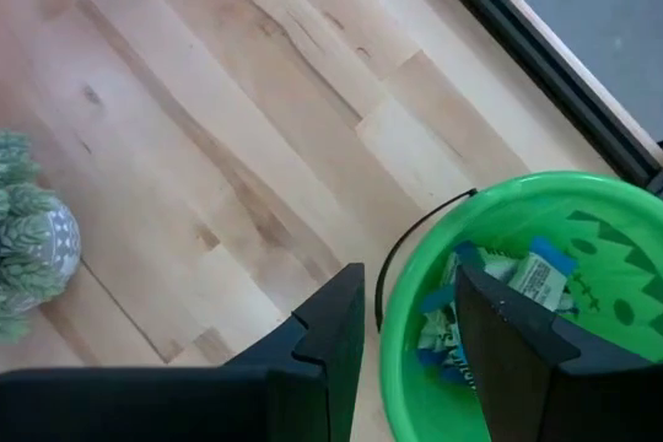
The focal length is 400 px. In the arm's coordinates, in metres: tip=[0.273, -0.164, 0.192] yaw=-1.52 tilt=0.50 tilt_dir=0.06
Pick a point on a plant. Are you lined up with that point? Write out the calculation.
Plant: pixel (22, 203)
Going straight down, the gripper lands at: (407, 282)
Error right in the picture ≈ -0.212 m
Error up in the picture ≈ 0.041 m
Picture right, in the arm's axes = (cos(yaw), sin(yaw)) = (cos(-1.52), sin(-1.52)) = (0.051, -0.999)
Picture up, in the arm's axes = (-sin(yaw), cos(yaw)) = (0.999, 0.051)
Move = error right × picture right + error up × picture up = -0.212 × (0.051, -0.999) + 0.041 × (0.999, 0.051) = (0.030, 0.214) m
Goal = tip + move = (0.273, -0.164) + (0.030, 0.214) = (0.303, 0.050) m
Distance to move = √(0.030² + 0.214²) = 0.216 m
Lined up (within 0.02 m)? 0.216 ≥ 0.02, so no
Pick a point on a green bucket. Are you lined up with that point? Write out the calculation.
Green bucket: pixel (652, 287)
Going straight down, the gripper lands at: (407, 282)
Error right in the picture ≈ 0.134 m
Error up in the picture ≈ -0.003 m
Picture right, in the arm's axes = (cos(yaw), sin(yaw)) = (cos(-1.52), sin(-1.52)) = (0.051, -0.999)
Picture up, in the arm's axes = (-sin(yaw), cos(yaw)) = (0.999, 0.051)
Move = error right × picture right + error up × picture up = 0.134 × (0.051, -0.999) + (-0.003) × (0.999, 0.051) = (0.004, -0.134) m
Goal = tip + move = (0.273, -0.164) + (0.004, -0.134) = (0.277, -0.298) m
Distance to move = √(0.004² + (-0.134)²) = 0.134 m
Lined up (within 0.02 m)? 0.134 ≥ 0.02, so no
